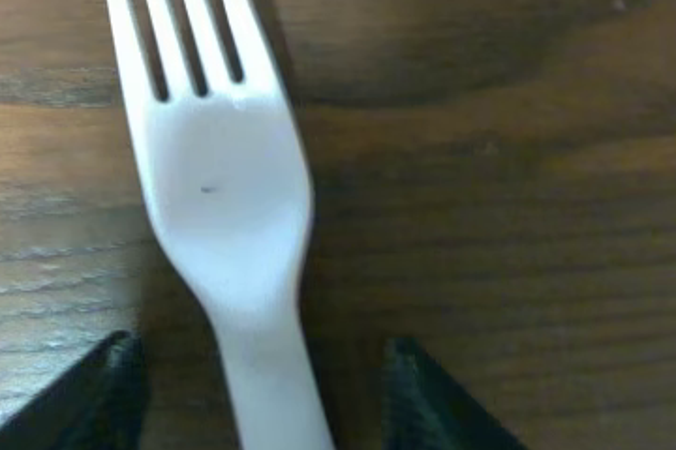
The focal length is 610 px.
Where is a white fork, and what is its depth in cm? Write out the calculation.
Location: (220, 164)
Opposite edges: (158, 239), (309, 201)
Apparent size = sqrt((309 - 158)**2 + (239 - 201)**2) = 156 px
True size ~ 2.5 cm
Depth = focal length * true size / apparent size = 610 * 2.5 / 156 = 9.8 cm
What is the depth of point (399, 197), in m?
0.099
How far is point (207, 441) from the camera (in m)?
0.100
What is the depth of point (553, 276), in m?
0.097
